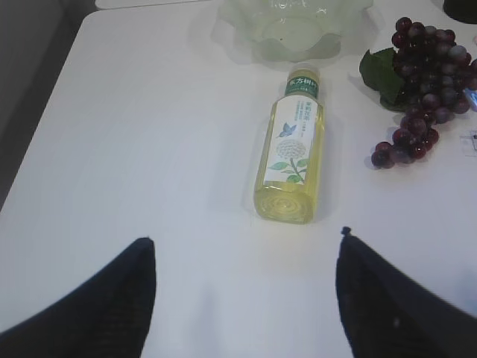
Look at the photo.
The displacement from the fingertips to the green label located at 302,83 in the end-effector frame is 3 in to the right, 0 in up and 13 in forward.
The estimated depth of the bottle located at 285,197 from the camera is 14 in.
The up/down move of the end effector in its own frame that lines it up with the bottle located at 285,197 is 3 in down.
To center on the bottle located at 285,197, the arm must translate right.
